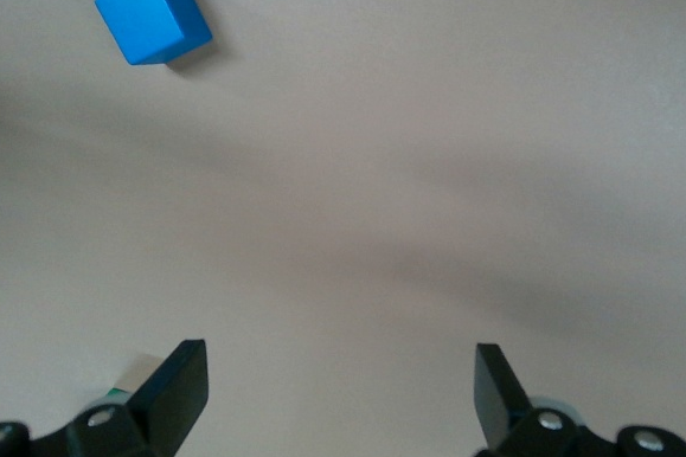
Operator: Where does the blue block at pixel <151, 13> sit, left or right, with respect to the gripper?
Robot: Left!
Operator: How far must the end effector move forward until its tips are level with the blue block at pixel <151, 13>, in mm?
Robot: 175 mm forward.
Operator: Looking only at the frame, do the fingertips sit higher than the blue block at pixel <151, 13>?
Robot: No.
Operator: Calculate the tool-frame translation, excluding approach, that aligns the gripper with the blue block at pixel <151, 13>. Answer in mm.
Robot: 145 mm left, then 163 mm up.
